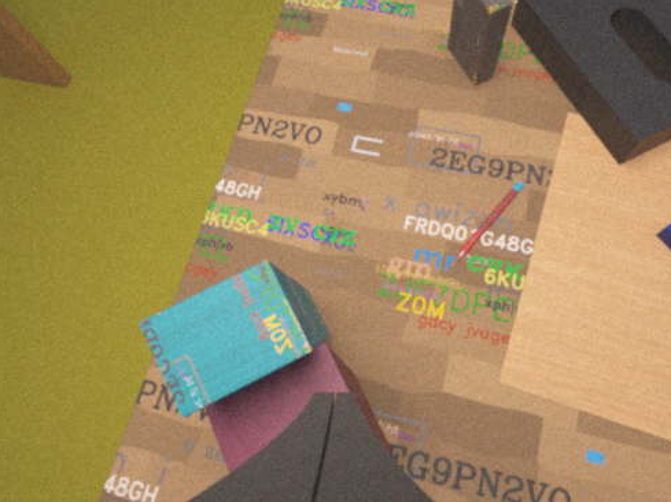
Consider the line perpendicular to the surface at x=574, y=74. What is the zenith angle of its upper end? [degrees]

89 degrees

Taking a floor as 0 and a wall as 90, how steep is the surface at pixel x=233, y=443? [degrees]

0 degrees

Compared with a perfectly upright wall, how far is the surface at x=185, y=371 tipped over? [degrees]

77 degrees

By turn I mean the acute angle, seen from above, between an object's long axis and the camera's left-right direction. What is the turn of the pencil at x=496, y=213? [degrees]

48 degrees

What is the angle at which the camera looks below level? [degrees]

69 degrees

